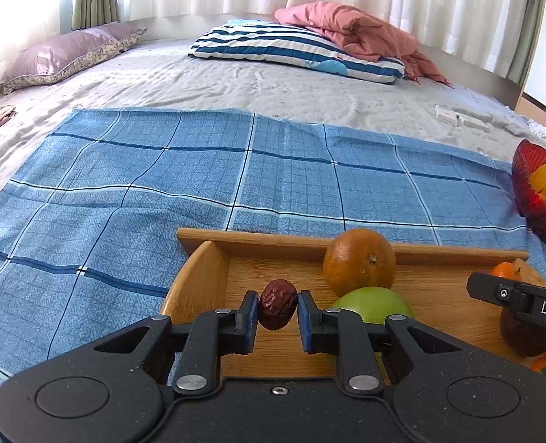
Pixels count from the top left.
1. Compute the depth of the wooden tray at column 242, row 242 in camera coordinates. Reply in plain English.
22.5 centimeters, roughly.
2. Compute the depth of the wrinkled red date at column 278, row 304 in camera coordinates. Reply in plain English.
14.0 centimeters, roughly.
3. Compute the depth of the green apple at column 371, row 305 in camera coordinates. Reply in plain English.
14.4 centimeters, roughly.
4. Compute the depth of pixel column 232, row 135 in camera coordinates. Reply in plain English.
38.3 centimeters, roughly.
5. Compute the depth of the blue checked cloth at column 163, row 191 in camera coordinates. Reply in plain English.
27.9 centimeters, roughly.
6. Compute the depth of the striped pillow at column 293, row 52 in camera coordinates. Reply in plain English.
79.4 centimeters, roughly.
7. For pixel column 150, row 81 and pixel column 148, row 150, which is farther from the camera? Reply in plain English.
I'd go with pixel column 150, row 81.
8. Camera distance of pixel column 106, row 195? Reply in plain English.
26.8 centimeters.
